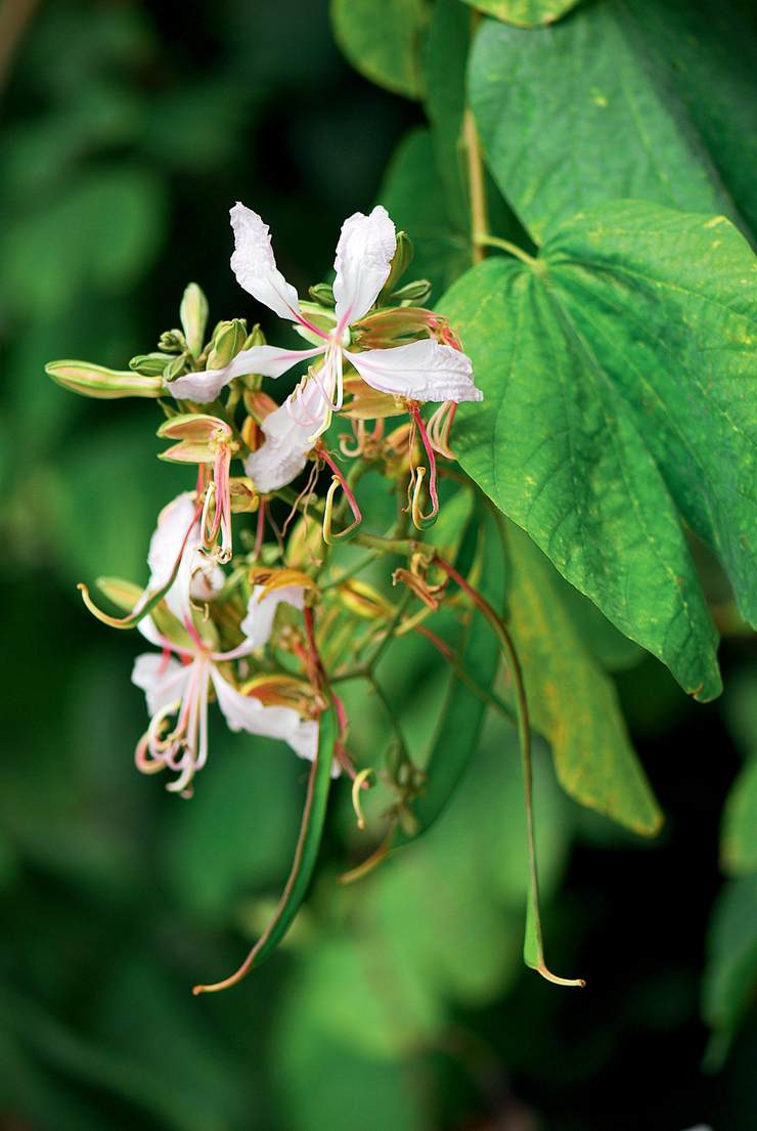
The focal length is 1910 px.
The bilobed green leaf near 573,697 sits 32.6 cm from the camera.
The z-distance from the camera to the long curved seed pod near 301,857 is 27.6 cm.
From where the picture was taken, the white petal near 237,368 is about 26.3 cm away.
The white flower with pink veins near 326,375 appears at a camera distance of 25.9 cm.
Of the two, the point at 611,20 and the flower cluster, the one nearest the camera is the flower cluster.
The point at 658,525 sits 27.2 cm from the camera.
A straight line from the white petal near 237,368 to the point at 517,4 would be 9.4 cm long.
